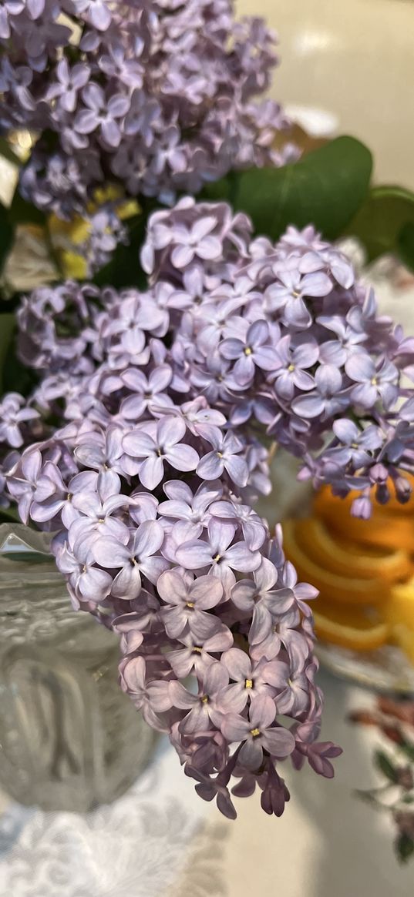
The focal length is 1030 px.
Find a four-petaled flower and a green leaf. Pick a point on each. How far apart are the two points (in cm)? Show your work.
Four-petaled flower: at (158, 451), depth ~ 25.3 cm
Green leaf: at (304, 190), depth ~ 35.4 cm
Gap in the image plane ~ 10.1 cm
Depth gap = 35.4 - 25.3 = 10.1 cm
Total distance = sqrt(gap in the image plane**2 + depth gap**2) = sqrt(10.1**2 + 10.1**2) = 14.3 cm
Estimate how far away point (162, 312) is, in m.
0.288
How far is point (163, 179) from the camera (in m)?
0.328
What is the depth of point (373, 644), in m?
0.442
